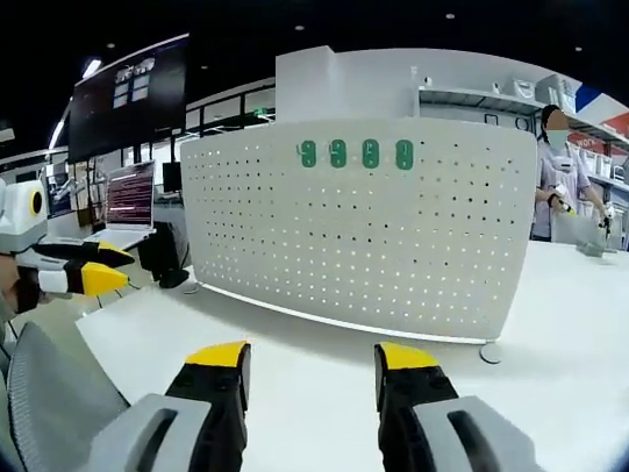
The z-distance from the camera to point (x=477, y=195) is 299 millimeters.
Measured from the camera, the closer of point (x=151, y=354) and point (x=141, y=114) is point (x=151, y=354).
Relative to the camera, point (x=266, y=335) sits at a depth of 422 millimeters.
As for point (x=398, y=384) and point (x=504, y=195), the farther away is point (x=504, y=195).
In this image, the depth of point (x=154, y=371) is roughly 293 millimeters.
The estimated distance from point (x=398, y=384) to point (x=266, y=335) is 395 millimeters.
